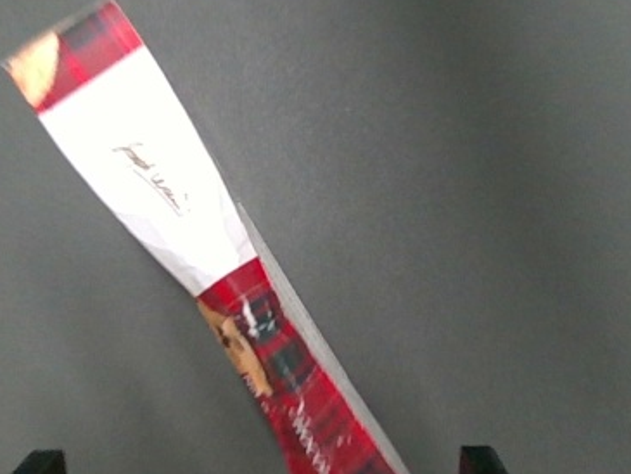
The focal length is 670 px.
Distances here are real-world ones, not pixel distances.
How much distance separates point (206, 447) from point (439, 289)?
12.5 cm

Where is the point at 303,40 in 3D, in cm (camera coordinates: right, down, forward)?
(-0.5, -8.5, 29.1)

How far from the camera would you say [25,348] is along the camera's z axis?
28.8cm

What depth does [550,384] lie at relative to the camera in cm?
30.4

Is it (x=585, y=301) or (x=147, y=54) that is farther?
(x=585, y=301)

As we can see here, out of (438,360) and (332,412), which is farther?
(438,360)

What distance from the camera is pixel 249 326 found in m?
0.272

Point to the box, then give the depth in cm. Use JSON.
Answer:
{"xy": [251, 350], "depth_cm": 27.4}

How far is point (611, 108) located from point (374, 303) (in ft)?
0.452

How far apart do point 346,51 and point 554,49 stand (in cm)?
9.2

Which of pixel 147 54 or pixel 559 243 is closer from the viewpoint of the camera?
pixel 147 54

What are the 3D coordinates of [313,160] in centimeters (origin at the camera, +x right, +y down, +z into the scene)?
(-0.1, -3.4, 29.5)

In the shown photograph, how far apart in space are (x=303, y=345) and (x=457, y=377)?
7.4cm

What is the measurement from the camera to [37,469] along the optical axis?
13.4 cm

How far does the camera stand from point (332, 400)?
281mm

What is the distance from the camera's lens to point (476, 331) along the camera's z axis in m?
0.301

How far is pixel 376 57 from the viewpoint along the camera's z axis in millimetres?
295

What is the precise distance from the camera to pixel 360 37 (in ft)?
0.965
